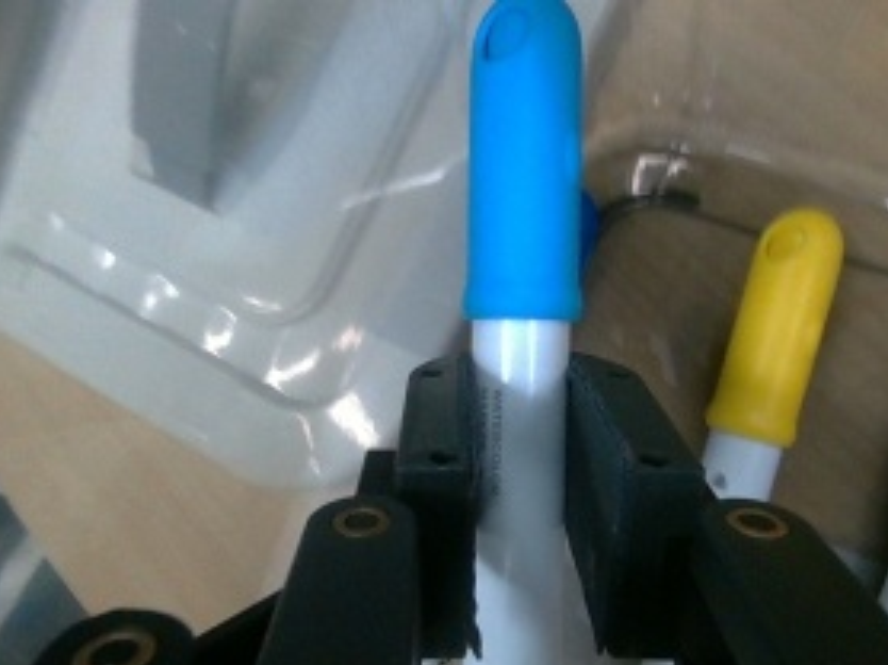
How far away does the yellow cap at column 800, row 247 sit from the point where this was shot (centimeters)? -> It's 13.5 centimeters away.
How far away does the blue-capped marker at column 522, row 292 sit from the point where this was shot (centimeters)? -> It's 9.9 centimeters away.
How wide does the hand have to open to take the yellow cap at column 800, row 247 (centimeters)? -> About 1.6 centimeters.
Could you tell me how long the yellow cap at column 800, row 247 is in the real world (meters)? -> It's about 0.046 meters long.
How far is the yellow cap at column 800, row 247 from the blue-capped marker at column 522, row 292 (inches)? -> About 2.7 inches, straight-line.
